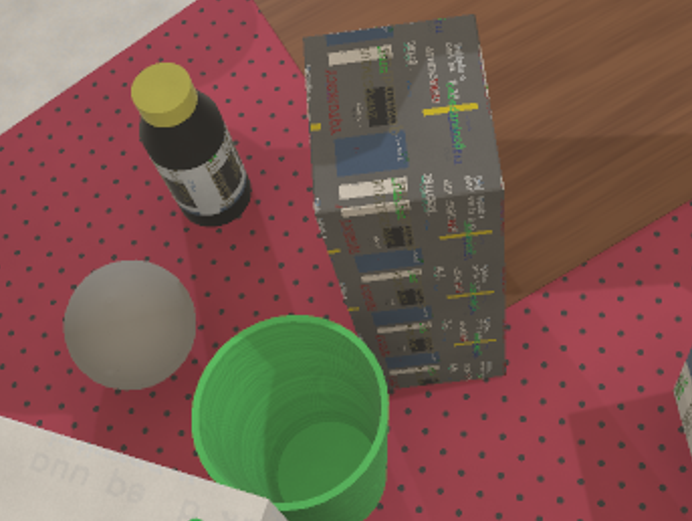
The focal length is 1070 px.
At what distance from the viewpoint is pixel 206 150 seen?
0.55m

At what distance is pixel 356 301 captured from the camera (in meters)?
0.45

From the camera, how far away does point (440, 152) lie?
38.2 cm

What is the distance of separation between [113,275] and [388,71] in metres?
0.21

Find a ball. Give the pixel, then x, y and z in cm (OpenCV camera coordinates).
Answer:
(130, 326), at (-10.5, 3.2, 52.8)

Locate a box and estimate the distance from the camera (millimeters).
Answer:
(412, 194), 376 millimeters

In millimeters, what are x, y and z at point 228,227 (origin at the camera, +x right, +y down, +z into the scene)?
(-67, -19, 616)

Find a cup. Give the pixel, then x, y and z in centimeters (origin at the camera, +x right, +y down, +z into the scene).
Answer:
(297,421), at (-2.4, 8.0, 54.6)

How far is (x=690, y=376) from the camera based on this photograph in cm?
49.6

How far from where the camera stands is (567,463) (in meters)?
0.53

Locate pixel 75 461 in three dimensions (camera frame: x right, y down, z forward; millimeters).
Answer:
(-89, 66, 360)

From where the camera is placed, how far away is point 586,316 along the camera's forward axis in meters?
0.56

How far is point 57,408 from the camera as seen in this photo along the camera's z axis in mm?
584

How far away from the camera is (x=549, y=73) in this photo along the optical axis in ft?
2.06
